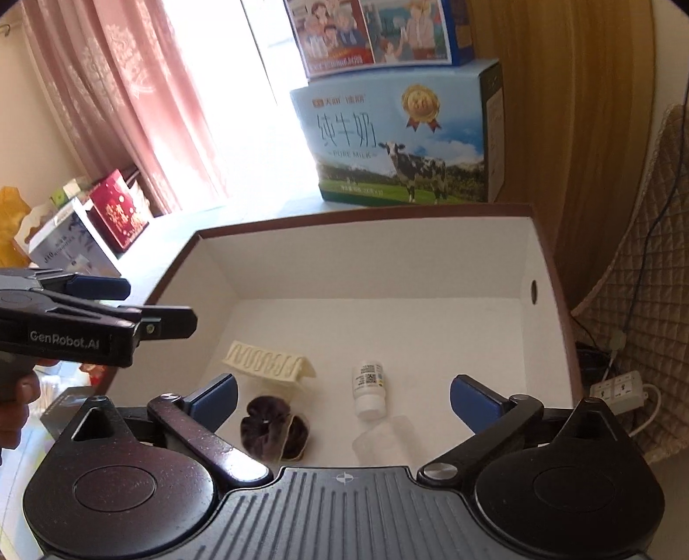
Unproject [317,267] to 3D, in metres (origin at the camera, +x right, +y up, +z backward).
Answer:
(-0.028, 0.013, -0.344)

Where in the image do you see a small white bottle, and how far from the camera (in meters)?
(368,387), 0.264 meters

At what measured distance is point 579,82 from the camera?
1.230 feet

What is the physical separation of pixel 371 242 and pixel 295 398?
0.543 ft

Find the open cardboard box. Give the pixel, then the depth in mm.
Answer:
(432, 258), 298 mm

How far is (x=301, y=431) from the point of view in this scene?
253 millimetres

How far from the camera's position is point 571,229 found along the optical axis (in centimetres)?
59.1

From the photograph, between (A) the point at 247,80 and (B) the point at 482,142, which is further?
(A) the point at 247,80

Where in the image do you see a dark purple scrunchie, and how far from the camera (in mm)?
[275, 431], 240 mm

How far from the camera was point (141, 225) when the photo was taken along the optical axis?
0.692m

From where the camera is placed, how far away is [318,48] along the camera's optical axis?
37.5 cm

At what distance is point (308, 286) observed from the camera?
372 mm

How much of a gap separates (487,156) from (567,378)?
0.922 feet

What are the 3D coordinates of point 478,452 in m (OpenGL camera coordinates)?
(0.030, -0.037, -0.060)

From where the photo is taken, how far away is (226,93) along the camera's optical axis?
1.318 m

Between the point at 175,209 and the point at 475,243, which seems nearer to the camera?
the point at 475,243

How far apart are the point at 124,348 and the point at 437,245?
25.3 cm

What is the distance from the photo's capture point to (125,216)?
2.092 ft

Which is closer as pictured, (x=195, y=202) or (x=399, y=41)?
(x=399, y=41)

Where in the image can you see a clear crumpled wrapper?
(384, 441)

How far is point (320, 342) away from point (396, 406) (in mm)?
111
